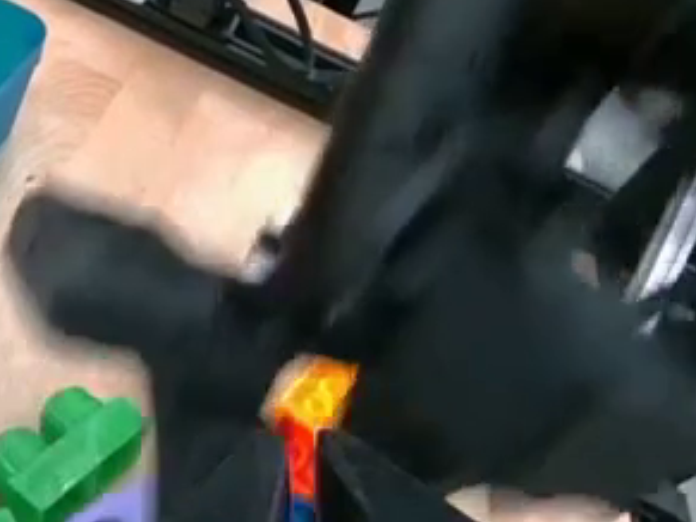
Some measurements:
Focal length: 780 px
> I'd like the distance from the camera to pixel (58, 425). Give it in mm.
299 millimeters
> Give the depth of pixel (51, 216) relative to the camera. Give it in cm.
15.7 centimeters
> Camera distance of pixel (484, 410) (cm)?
15.8 centimeters
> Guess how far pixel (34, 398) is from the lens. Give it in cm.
32.6 centimeters
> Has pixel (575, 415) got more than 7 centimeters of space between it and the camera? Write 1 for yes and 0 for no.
1
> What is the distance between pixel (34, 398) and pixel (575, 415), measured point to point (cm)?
25.9 centimeters
